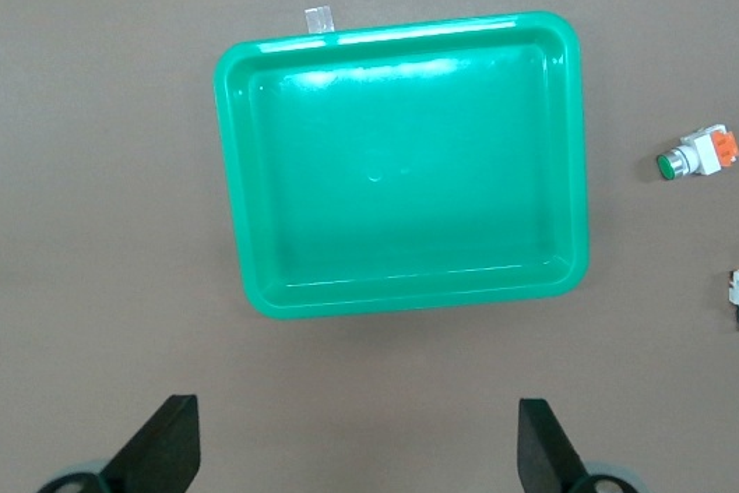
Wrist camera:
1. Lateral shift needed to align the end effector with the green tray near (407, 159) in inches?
0.9 inches right, more or less.
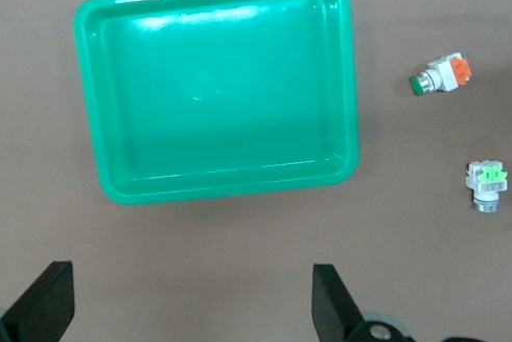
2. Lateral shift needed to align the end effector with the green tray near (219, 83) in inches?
0.4 inches right, more or less.
